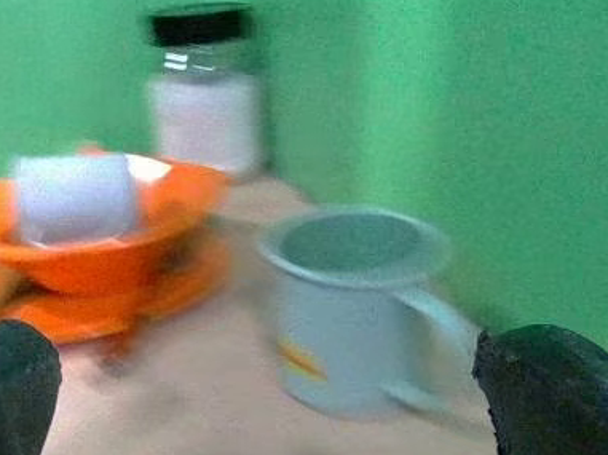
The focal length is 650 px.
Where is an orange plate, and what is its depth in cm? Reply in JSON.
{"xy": [67, 320], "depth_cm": 39.9}
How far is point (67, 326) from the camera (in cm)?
38.9
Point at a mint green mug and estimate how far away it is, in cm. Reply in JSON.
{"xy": [358, 312], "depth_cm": 27.6}
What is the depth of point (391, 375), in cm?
29.8
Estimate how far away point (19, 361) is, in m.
0.088
